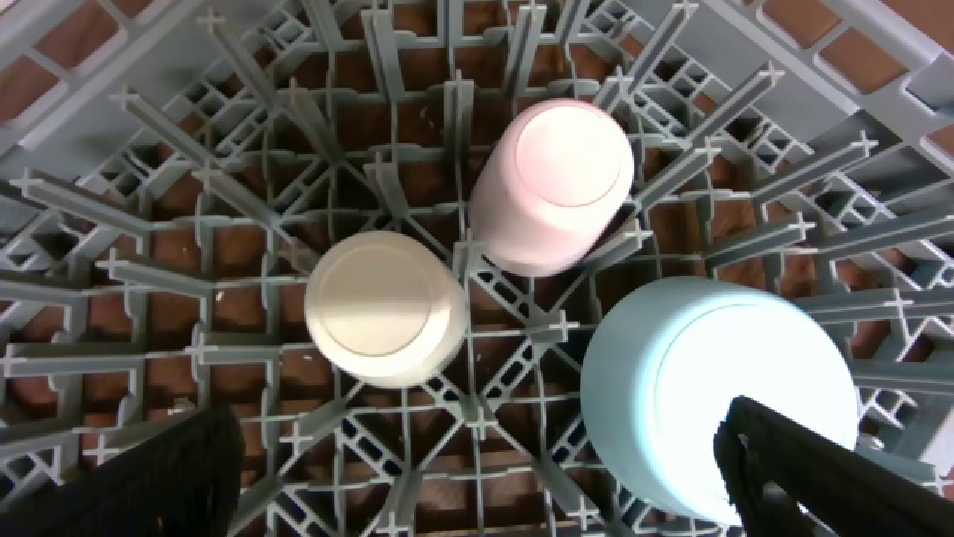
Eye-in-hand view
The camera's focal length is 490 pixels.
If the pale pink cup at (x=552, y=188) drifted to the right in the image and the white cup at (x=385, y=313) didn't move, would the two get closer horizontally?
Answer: no
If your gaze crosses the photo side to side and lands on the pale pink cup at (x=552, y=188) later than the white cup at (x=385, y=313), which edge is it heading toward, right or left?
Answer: right
